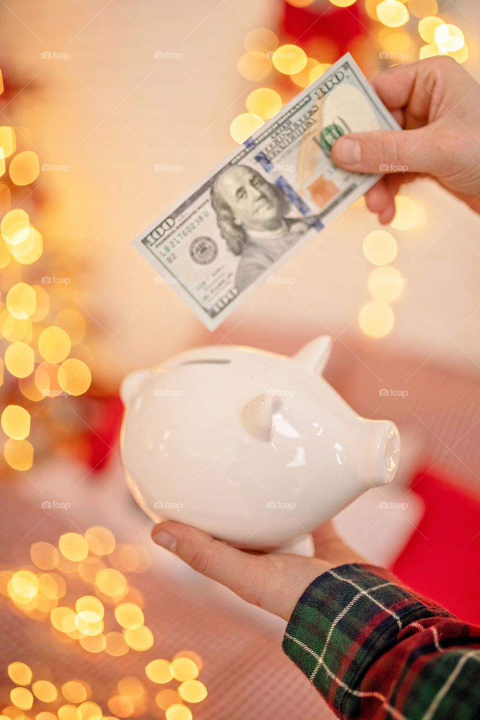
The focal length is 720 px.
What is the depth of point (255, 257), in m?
0.442
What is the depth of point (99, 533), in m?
0.506
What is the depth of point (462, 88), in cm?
40.9
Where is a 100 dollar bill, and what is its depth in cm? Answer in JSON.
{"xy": [264, 196], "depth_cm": 44.2}
